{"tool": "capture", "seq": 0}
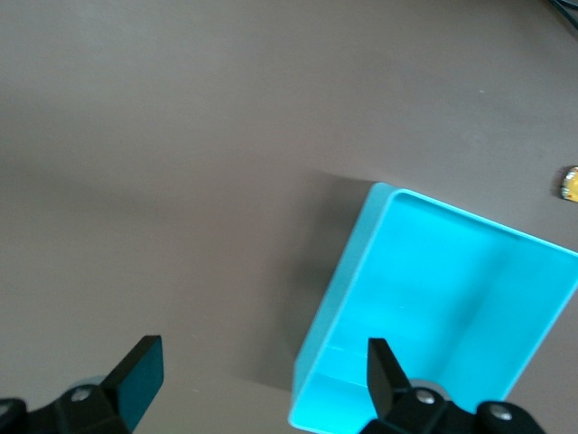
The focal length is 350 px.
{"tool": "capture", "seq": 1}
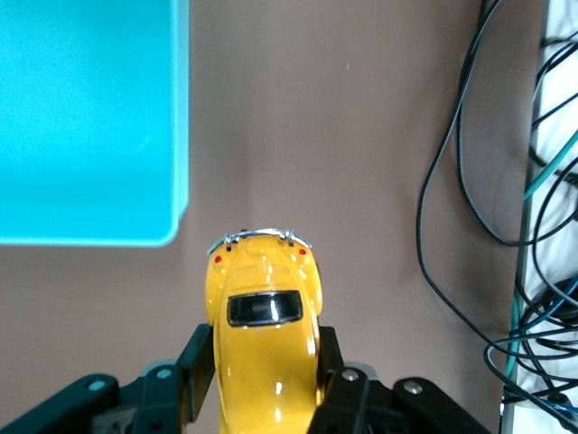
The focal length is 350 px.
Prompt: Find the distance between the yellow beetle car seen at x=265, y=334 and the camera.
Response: 4.8 inches

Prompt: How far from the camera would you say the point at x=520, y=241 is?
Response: 14.6 inches

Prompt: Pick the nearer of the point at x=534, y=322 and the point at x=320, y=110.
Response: The point at x=320, y=110

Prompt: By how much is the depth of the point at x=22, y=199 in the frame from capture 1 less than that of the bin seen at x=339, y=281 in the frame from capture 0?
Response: 5.2 inches

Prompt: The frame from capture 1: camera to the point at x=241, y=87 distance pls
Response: 12.4 inches

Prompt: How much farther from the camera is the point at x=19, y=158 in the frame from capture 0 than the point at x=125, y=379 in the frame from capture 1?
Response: 3.4 inches

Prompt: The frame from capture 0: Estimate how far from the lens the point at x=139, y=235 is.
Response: 18.2 inches

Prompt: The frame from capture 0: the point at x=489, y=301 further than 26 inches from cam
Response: No

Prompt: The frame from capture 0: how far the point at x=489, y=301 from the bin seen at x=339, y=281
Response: 9.1 inches

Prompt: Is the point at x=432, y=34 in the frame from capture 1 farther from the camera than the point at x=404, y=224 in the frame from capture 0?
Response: No

